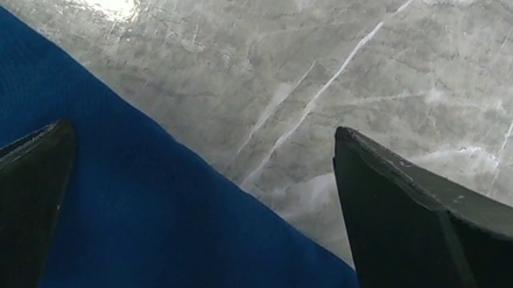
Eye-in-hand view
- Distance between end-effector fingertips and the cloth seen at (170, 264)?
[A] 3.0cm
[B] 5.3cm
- B
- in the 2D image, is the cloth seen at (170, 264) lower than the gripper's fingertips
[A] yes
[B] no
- A
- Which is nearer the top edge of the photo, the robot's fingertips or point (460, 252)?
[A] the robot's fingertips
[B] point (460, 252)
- A
